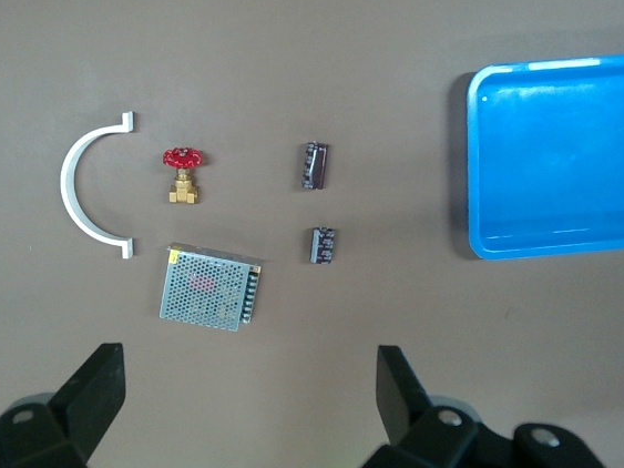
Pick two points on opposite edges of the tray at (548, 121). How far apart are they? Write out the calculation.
Actual size ≈ 26.2 cm
Edge pixels: (548, 61), (548, 254)
Size in the image = 254 - 61 = 193 px
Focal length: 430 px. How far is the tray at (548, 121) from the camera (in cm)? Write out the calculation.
Distance from the camera = focal length · actual size / size in the image = 430 · 26.2 / 193 = 58.4 cm
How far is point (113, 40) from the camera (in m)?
0.569
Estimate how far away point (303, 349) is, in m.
0.642
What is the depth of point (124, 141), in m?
0.589
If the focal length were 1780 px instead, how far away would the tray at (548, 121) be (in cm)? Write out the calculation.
Distance from the camera = focal length · actual size / size in the image = 1780 · 26.2 / 193 = 241.6 cm
